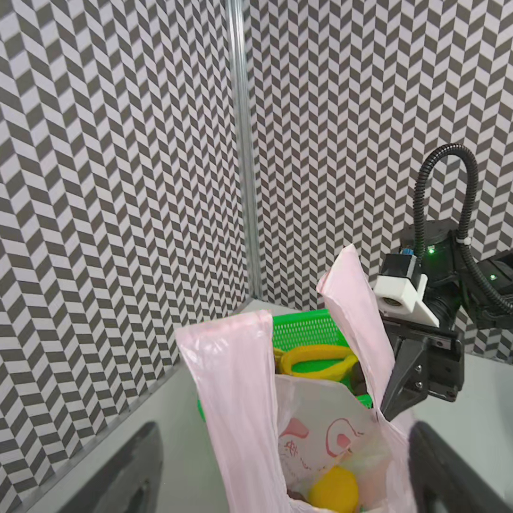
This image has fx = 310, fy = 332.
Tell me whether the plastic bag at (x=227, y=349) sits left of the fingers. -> yes
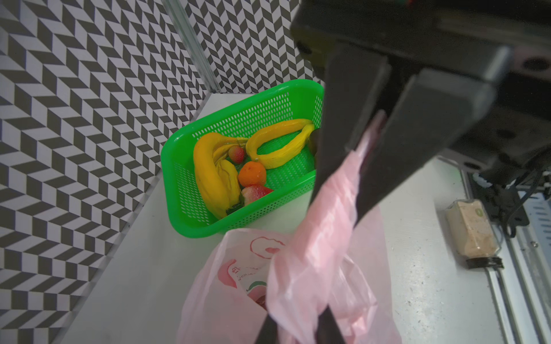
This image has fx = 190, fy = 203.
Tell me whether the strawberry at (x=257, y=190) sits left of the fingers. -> yes
